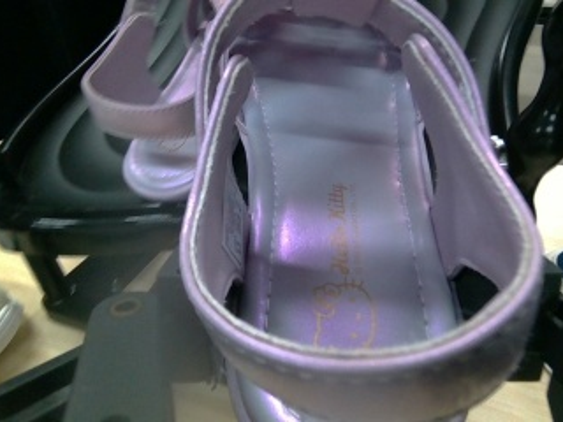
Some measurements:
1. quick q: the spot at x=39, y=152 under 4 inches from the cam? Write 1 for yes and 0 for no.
0
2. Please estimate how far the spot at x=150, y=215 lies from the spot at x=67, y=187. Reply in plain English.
Estimated: 2.5 inches.
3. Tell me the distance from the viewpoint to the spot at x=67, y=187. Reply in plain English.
Maybe 8.3 inches.
